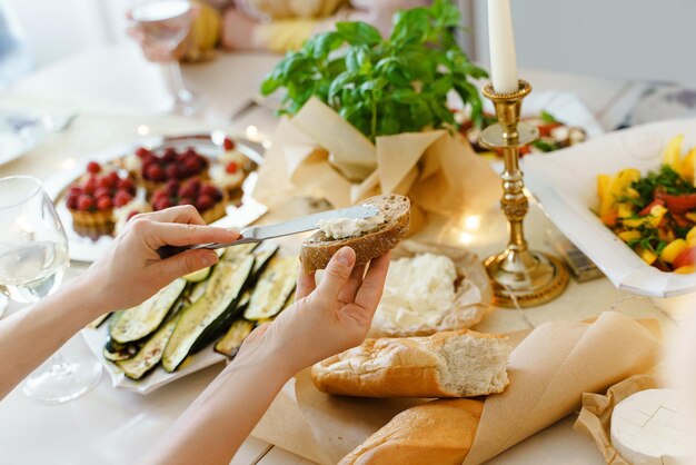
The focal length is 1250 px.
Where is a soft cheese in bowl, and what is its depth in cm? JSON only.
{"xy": [431, 292], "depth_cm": 120.3}
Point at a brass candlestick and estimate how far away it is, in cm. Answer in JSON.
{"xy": [517, 258], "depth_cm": 125.5}
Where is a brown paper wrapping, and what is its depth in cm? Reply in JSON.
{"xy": [371, 166], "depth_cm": 135.7}
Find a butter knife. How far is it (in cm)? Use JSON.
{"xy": [279, 229], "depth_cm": 110.0}
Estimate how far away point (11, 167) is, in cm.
168.5
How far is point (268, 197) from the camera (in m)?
1.44
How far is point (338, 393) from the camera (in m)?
1.10
